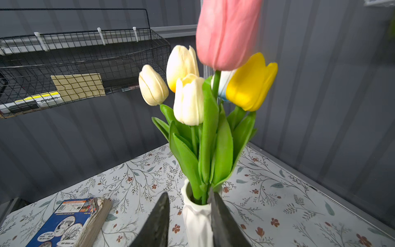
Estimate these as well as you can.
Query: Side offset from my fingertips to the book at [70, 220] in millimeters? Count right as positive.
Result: -275
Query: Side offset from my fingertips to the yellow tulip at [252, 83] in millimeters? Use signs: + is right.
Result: 48
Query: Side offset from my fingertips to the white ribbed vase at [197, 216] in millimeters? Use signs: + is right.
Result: 6
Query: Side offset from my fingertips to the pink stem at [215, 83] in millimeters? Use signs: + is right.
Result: 17
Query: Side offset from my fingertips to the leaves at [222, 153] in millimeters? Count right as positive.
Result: 29
